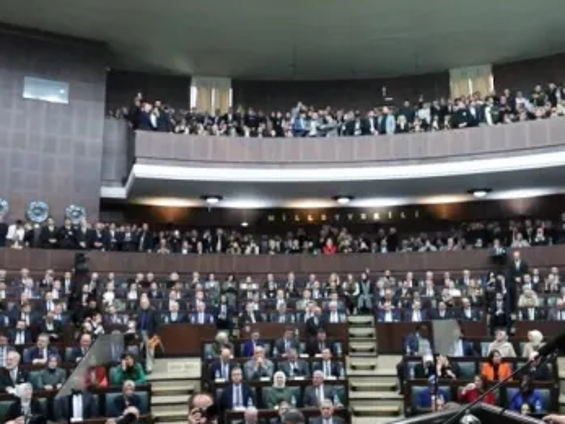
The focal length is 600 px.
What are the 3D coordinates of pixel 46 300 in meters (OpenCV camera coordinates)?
(-4.30, 1.62, 10.69)

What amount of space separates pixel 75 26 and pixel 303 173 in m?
7.18

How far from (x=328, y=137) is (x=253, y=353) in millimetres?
8380

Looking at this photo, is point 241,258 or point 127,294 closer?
point 127,294

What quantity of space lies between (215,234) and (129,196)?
8.82 ft

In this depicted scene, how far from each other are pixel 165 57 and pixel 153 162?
12.5 feet

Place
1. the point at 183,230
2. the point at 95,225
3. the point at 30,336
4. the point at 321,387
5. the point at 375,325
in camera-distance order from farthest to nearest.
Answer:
the point at 183,230 > the point at 95,225 > the point at 375,325 > the point at 30,336 > the point at 321,387

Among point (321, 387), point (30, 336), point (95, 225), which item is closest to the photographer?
point (321, 387)

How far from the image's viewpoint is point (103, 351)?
326 cm

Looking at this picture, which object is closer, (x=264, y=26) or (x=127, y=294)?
(x=127, y=294)

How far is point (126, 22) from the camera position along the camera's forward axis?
1568 centimetres

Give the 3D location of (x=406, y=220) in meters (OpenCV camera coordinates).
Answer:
(3.65, 0.29, 17.97)

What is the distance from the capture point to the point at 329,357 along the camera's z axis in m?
8.35

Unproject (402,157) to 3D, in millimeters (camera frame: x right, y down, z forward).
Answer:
(3071, -1378, 15631)

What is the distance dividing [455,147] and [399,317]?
6.02 meters

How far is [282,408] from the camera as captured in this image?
5.64 metres

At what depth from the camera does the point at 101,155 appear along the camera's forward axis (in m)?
16.4

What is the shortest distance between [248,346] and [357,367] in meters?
1.94

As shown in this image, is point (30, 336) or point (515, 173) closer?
point (30, 336)

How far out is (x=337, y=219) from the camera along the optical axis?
1797cm

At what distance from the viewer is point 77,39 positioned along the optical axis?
16665 millimetres

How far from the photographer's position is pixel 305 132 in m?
16.4

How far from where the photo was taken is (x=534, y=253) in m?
14.1
